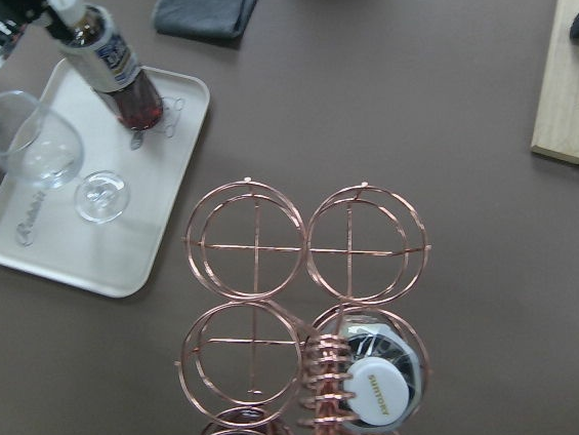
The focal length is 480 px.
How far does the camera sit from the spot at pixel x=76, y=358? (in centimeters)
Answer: 53.6 cm
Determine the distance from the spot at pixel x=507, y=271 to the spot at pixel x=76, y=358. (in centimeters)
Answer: 49.6 cm
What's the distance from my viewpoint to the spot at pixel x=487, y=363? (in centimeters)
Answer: 51.5 cm
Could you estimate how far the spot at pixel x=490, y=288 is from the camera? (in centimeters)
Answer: 53.4 cm
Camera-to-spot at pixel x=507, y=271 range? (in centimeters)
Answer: 53.7 cm
